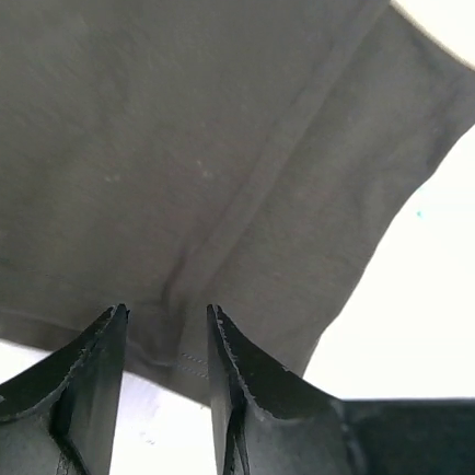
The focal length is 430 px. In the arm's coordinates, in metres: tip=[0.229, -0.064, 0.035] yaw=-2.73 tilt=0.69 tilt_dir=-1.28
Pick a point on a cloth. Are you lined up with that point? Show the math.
Cloth: at (65, 147)
Going straight down, the gripper lands at: (164, 290)
Error right in the image ≈ -0.037 m
Error up in the image ≈ 0.057 m
Image right, in the arm's axes = (cos(yaw), sin(yaw)) = (cos(-2.73), sin(-2.73)) = (-0.916, -0.400)
Image up, in the arm's axes = (-sin(yaw), cos(yaw)) = (0.400, -0.916)
Move = error right * image right + error up * image up = -0.037 * (-0.916, -0.400) + 0.057 * (0.400, -0.916) = (0.057, -0.037) m
New position = tip + move = (0.229, -0.064) + (0.057, -0.037) = (0.286, -0.101) m
Distance to move = sqrt(0.057^2 + (-0.037)^2) = 0.068 m
Lined up (within 0.02 m)? 0.068 >= 0.02, so no
